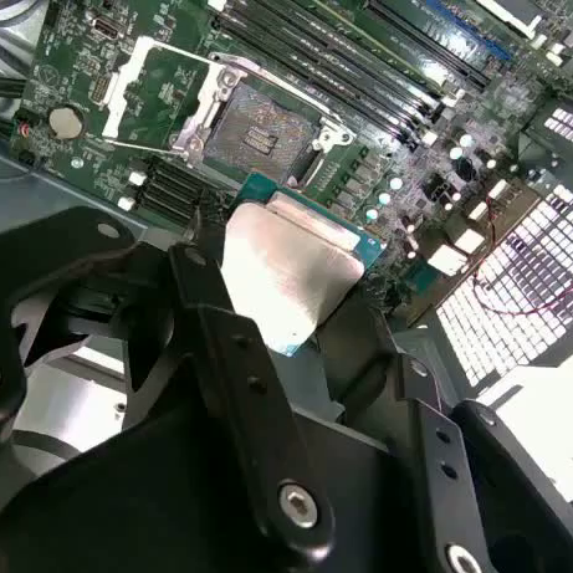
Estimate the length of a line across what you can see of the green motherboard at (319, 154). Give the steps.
Physical size ≈ 32.9 cm
Opposite edges: (14, 154), (516, 154)
Size in pixels = 516 - 14 = 502 px
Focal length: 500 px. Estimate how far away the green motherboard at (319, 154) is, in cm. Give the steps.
Distance = focal length · physical size / size in pixels = 500 · 32.9 / 502 = 32.8 cm
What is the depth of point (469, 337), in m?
0.307
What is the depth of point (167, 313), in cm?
10.3
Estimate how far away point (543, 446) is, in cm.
52.4
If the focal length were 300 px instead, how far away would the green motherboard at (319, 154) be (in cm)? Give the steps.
Distance = focal length · physical size / size in pixels = 300 · 32.9 / 502 = 19.7 cm
